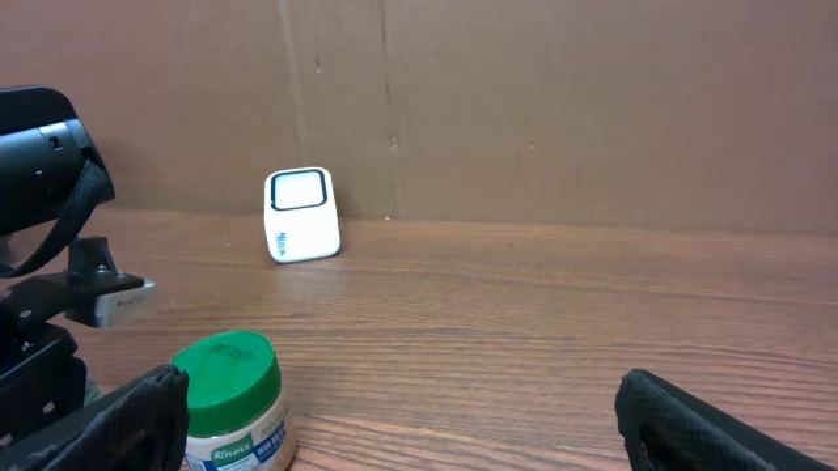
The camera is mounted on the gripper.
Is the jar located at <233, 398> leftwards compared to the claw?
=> yes
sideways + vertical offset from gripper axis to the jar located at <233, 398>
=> 10 centimetres to the left and 11 centimetres down
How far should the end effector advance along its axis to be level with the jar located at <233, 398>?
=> 10 centimetres
